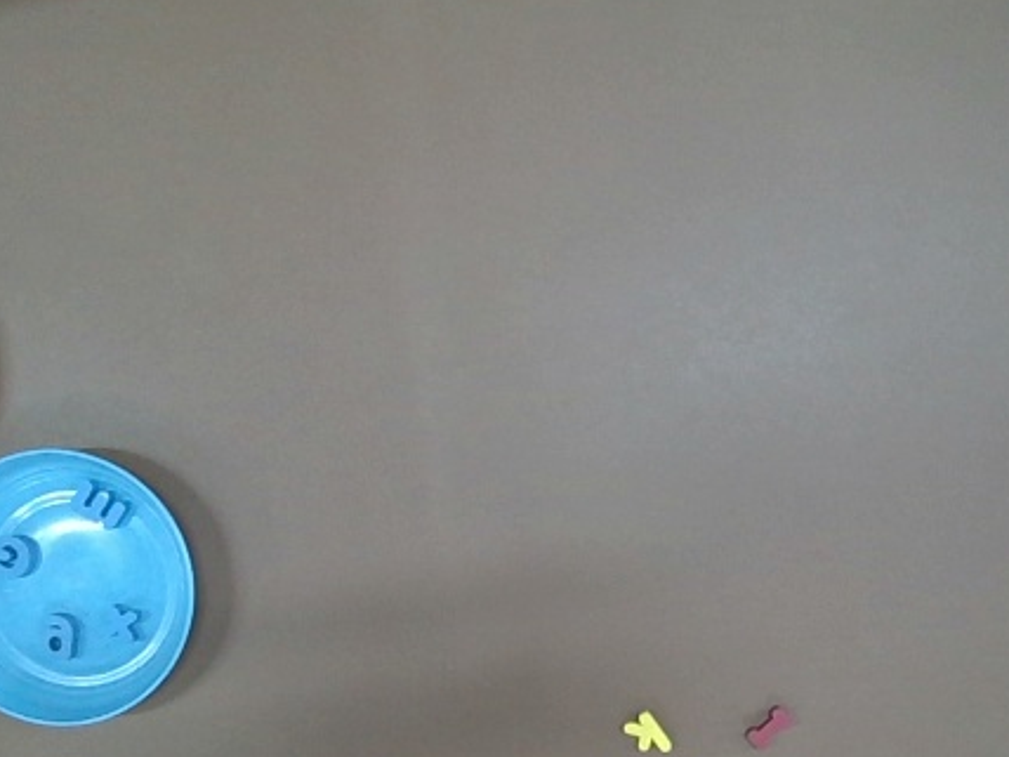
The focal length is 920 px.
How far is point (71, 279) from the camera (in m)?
0.648
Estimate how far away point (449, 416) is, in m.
0.649
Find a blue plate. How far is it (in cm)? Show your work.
Pixel: (57, 590)
Edges: (57, 451), (57, 725)
Size in pixels = 725 − 451 = 274 px
Physical size ≈ 19.5 cm
Distance = focal length × physical size / size in pixels = 920 × 19.5 / 274 = 65.5 cm
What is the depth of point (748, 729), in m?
0.660
